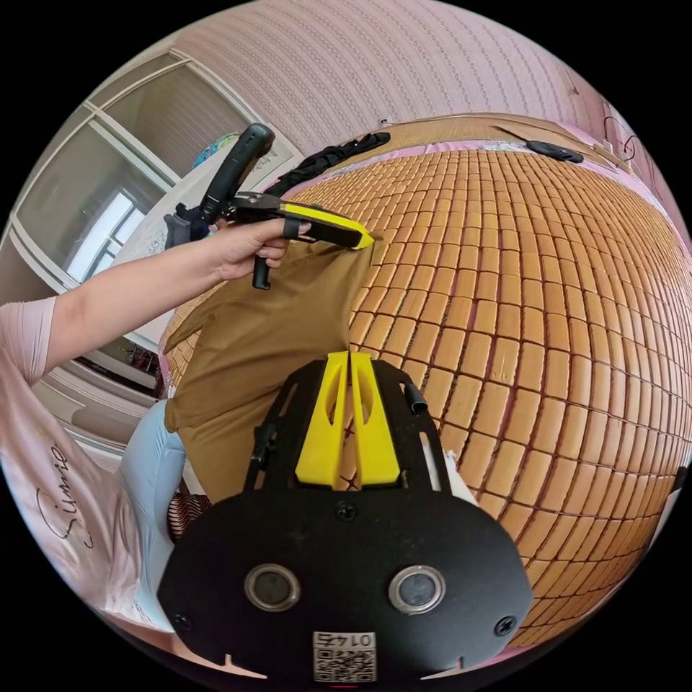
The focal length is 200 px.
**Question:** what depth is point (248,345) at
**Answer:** 30.2 cm

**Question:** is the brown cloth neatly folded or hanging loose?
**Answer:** hanging loose, held up by a gripper

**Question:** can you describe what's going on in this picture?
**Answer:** someone in a pale top is using a hand-held black and yellow gripper to lift a piece of brown cloth over a tiled mat. another black gripper with yellow jaws is in the foreground. there's a patterned pinkish wall and a cabinet with glossy panels behind.

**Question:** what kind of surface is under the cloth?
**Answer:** it's a mat made of lots of small tan rectangular tiles joined together.

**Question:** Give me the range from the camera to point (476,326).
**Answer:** 15.4 cm

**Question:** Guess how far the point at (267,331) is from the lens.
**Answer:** 29.6 cm

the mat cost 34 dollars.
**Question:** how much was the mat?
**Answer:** 34 dollars

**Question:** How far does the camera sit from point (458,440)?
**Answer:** 12.7 cm

